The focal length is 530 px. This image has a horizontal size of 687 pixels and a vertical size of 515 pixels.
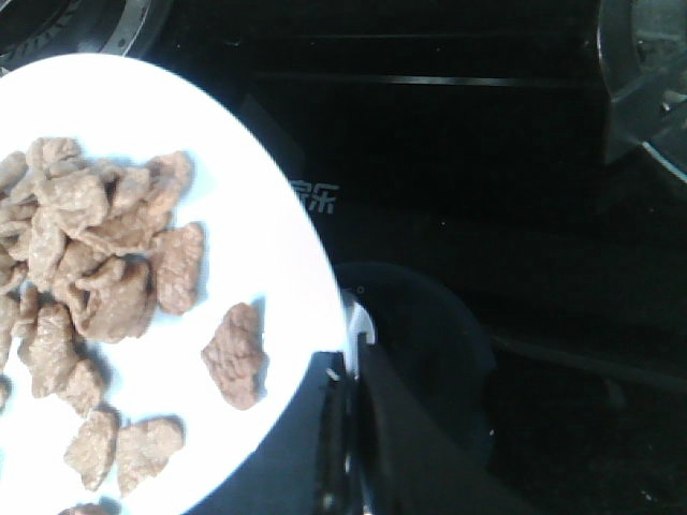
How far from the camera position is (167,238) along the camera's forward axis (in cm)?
14.4

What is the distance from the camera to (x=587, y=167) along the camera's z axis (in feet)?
0.72

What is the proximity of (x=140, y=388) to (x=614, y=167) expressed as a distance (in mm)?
193

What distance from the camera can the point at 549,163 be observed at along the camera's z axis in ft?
0.74

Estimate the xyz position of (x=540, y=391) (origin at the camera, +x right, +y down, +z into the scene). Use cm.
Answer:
(7.7, 5.6, 20.4)

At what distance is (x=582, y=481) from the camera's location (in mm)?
192

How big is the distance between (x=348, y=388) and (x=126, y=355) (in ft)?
0.27

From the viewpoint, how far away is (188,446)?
0.14m

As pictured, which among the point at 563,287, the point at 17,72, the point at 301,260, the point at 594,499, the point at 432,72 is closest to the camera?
the point at 301,260

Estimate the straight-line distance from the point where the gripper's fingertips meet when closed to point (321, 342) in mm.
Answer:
13

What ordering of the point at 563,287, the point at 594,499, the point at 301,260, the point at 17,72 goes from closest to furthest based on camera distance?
the point at 301,260
the point at 17,72
the point at 594,499
the point at 563,287

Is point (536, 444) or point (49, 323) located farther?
point (536, 444)

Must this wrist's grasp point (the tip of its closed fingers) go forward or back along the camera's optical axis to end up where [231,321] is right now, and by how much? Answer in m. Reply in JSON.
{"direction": "forward", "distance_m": 0.021}

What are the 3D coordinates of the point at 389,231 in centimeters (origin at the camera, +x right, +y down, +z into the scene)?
(2.3, -0.6, 24.5)

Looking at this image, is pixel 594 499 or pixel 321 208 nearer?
pixel 594 499

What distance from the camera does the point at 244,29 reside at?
1.023ft

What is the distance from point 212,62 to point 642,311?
25.8 cm

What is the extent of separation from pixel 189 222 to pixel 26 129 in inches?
2.28

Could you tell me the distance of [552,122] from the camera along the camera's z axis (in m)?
0.23

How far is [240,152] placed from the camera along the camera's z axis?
12.3cm

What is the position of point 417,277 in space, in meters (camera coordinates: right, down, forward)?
(0.034, 0.014, 0.234)

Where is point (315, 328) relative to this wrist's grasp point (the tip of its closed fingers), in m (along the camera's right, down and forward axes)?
(-0.009, -0.013, 0.006)

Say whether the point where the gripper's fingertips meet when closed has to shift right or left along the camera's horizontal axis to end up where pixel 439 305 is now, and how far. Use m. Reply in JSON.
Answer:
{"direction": "right", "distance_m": 0.040}

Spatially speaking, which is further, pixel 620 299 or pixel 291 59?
pixel 291 59

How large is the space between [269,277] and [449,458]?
7.2 centimetres

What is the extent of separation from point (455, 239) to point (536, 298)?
0.04 m

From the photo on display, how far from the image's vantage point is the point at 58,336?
5.95 inches
